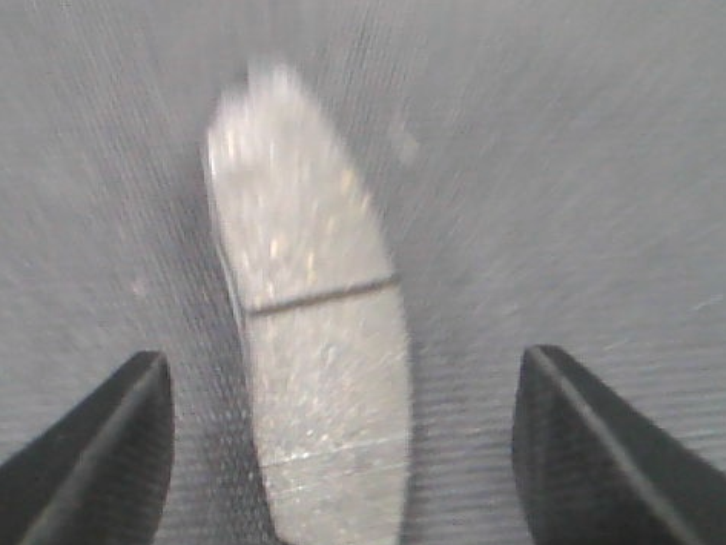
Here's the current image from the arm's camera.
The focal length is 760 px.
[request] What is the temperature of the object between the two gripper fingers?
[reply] The temperature of the object cannot be determined from the photo.
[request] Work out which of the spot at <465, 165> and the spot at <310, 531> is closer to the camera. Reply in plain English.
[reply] The spot at <310, 531> is nearer the lens.
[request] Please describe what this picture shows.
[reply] The picture shows a blurry, elongated pale grey object with a dark line across it, lying on a darker grey surface, with two dark gripper fingers visible at the lower left and lower right.
